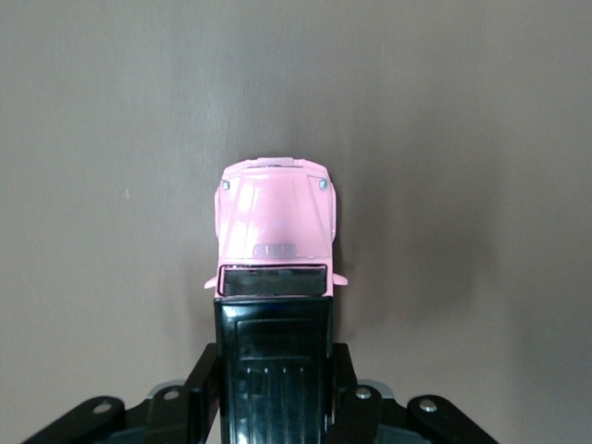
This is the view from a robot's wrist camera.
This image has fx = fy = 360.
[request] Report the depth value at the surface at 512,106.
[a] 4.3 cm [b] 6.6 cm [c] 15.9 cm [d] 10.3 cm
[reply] [c]
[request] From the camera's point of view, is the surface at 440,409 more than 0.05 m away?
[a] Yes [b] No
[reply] [a]
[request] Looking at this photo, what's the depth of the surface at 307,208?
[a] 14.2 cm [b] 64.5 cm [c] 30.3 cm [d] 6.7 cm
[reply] [a]
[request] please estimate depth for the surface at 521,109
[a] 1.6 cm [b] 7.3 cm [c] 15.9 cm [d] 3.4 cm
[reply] [c]
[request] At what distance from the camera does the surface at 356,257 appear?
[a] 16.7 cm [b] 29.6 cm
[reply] [a]
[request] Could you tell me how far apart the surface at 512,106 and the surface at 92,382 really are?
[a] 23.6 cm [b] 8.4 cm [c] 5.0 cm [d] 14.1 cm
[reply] [a]
